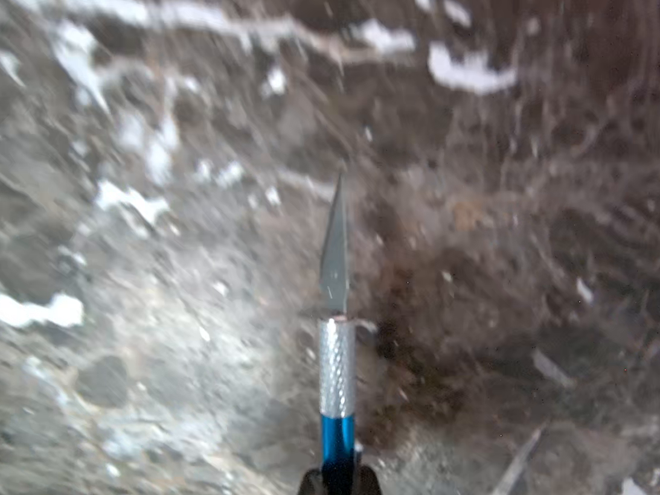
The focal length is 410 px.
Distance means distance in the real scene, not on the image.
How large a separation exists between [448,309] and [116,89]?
0.343 feet

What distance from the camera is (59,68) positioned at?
0.110 metres

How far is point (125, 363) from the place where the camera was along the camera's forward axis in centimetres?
11.9

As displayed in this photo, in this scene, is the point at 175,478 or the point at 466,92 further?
the point at 175,478

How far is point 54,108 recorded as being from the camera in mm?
111

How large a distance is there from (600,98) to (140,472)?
0.525 ft

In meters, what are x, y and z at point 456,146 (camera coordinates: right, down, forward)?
(0.032, -0.024, 0.104)

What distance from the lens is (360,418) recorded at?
115 millimetres

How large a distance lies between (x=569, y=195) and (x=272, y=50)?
8.3cm

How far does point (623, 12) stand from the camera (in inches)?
3.82

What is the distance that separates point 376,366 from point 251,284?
0.041m

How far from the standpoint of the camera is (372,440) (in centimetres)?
11.6

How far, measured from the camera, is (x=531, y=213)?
0.342ft

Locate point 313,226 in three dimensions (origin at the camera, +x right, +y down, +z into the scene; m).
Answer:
(-0.005, -0.005, 0.110)

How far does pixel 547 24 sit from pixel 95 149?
0.120m

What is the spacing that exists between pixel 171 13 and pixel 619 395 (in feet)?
0.495

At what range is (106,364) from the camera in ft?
0.393

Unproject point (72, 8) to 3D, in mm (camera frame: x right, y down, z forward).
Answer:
(-67, -58, 107)

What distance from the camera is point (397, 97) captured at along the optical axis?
0.104 metres
